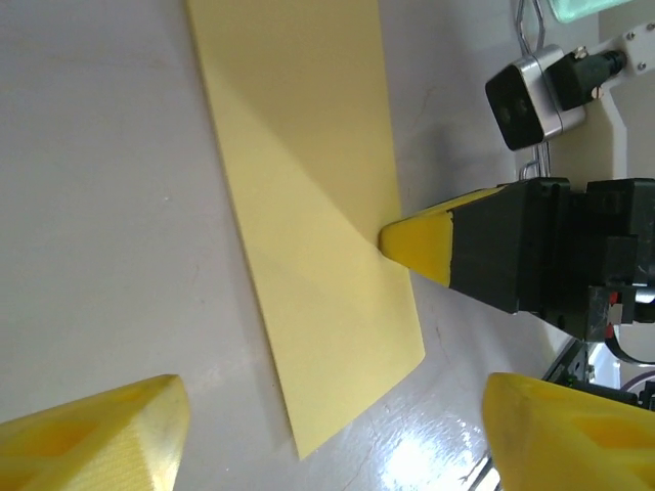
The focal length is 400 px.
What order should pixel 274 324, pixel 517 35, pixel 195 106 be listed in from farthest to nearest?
pixel 517 35 > pixel 274 324 > pixel 195 106

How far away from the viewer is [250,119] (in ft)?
0.501

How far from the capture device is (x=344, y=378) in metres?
0.193

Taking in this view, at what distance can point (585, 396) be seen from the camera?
0.253 ft

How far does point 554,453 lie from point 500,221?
128mm

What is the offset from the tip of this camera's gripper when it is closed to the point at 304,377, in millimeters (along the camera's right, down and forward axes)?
(-12, 23, 82)

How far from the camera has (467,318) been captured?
10.90 inches

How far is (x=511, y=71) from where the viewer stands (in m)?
0.201

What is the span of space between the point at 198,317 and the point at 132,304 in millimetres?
23

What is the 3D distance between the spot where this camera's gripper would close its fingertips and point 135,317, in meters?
0.071

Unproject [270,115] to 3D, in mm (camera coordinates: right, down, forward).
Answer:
(-23, -51, 159)

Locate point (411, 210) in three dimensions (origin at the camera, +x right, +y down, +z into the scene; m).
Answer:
(0.047, -0.020, 0.228)

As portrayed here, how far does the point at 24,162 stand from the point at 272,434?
129 millimetres

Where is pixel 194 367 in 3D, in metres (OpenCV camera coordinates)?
(-0.047, 0.043, 0.140)

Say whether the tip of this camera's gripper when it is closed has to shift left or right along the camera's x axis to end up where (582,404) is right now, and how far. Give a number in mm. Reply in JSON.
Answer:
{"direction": "right", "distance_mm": 45}

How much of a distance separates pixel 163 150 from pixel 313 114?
7.0 cm

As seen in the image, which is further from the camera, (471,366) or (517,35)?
(517,35)

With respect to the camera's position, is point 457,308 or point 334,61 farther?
point 457,308

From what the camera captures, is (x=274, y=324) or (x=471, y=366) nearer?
(x=274, y=324)

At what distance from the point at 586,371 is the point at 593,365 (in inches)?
0.51

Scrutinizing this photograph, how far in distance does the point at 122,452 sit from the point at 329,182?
13.6cm

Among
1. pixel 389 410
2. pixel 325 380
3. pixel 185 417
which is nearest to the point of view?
pixel 185 417

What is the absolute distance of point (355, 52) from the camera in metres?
0.192

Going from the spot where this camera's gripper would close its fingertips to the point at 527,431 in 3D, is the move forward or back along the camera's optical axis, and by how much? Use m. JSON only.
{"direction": "back", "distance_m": 0.020}

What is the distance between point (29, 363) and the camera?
0.351 feet

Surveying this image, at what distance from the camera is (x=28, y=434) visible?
0.067 meters

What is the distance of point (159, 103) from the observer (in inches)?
5.08
